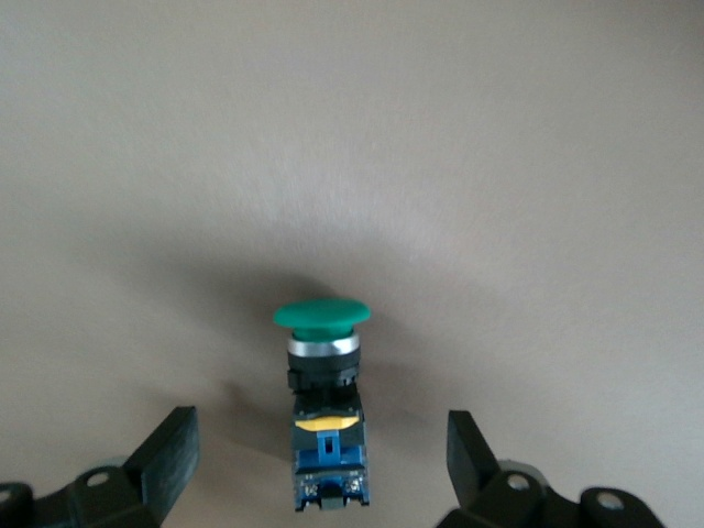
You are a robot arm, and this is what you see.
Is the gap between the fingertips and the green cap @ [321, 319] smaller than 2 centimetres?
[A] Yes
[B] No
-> B
